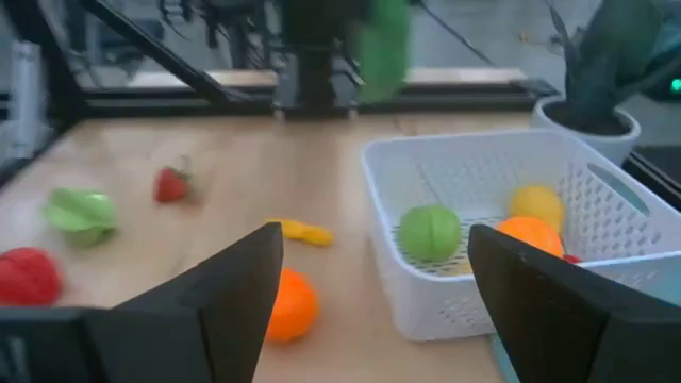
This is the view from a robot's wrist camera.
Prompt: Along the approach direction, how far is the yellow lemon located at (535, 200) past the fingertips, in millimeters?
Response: 191 mm

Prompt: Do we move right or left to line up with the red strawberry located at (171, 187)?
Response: Left

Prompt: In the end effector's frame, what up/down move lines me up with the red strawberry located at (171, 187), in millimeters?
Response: Down: 70 mm

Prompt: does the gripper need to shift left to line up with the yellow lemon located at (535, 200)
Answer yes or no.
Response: No

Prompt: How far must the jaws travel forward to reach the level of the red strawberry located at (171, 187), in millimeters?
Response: 238 mm

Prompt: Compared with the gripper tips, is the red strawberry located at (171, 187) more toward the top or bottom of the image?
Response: Top

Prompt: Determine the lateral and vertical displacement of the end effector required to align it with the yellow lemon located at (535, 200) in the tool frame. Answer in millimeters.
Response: Right: 166 mm, down: 64 mm

